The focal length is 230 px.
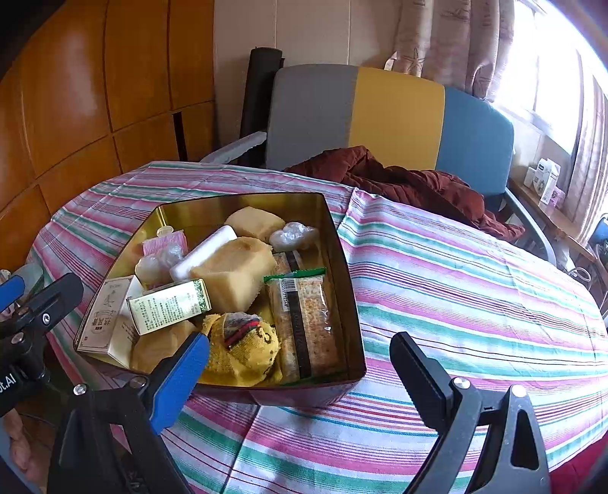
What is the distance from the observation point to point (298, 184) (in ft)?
1.58

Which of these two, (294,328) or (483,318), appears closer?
(294,328)

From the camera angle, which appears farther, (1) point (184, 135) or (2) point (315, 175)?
(1) point (184, 135)

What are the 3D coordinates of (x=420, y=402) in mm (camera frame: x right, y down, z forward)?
(48, 55, 71)

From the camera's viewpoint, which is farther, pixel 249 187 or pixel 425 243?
pixel 249 187

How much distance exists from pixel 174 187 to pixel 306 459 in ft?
1.94

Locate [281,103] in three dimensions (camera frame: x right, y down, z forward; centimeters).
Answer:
(-7.9, -72.5, 86.0)

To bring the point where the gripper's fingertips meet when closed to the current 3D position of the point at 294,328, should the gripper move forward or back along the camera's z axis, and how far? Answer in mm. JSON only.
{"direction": "forward", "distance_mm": 62}

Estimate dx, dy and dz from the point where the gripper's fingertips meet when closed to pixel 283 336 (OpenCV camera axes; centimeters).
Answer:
(-1.4, 2.3, 5.9)

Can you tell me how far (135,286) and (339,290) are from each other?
0.22 metres

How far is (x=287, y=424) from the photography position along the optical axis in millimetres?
163

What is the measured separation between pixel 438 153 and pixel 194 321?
996mm

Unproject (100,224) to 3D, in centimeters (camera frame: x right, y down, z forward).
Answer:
(-46.4, -9.6, 39.3)

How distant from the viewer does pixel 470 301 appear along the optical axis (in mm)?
264

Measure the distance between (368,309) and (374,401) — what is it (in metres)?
0.10

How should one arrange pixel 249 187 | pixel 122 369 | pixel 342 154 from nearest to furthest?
1. pixel 122 369
2. pixel 249 187
3. pixel 342 154

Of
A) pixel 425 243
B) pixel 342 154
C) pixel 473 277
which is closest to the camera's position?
pixel 473 277

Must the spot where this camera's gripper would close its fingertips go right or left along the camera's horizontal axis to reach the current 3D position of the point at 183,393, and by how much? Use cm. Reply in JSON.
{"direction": "left", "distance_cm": 4.9}

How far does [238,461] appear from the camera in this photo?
0.13 metres

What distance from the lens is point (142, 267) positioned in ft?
0.81

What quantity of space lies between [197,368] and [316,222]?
0.30 metres

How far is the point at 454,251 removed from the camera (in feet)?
1.12

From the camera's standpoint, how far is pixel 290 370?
17.3 centimetres

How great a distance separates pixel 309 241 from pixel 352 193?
21.1 centimetres

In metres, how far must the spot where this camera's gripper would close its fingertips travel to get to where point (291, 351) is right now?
0.06

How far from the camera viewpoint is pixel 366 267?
302 millimetres

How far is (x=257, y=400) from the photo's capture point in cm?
15.5
